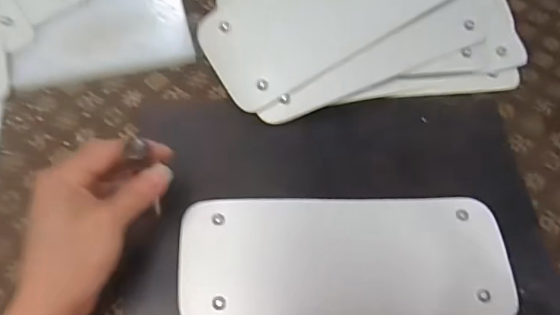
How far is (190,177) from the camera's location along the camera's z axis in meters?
0.47

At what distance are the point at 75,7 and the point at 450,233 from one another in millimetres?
482

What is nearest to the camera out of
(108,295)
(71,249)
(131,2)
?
(71,249)

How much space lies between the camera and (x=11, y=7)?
1.681 ft

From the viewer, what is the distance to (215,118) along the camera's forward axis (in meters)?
0.50

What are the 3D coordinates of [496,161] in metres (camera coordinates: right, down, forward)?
(0.224, 0.006, 0.497)

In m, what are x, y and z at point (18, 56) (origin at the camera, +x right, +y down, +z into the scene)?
(-0.289, -0.111, 0.495)

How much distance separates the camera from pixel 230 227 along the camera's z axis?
0.42 metres

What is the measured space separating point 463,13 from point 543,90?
0.423 ft

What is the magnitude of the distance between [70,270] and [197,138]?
223 mm

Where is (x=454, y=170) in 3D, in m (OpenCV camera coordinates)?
(0.181, 0.014, 0.496)

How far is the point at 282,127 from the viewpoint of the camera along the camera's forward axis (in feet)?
1.61

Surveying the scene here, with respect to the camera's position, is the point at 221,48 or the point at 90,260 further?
the point at 221,48

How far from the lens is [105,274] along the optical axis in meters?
0.31

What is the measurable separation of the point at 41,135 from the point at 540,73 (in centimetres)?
56.9

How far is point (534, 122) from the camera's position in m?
0.53

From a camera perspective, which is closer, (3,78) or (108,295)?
(108,295)

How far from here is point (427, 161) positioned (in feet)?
1.63

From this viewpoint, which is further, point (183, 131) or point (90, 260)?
point (183, 131)

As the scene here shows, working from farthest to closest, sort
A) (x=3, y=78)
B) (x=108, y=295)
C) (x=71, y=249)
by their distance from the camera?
(x=3, y=78) > (x=108, y=295) > (x=71, y=249)

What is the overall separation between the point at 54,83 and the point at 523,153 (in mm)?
515

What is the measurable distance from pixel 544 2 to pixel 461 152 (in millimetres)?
274

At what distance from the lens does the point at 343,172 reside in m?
0.48
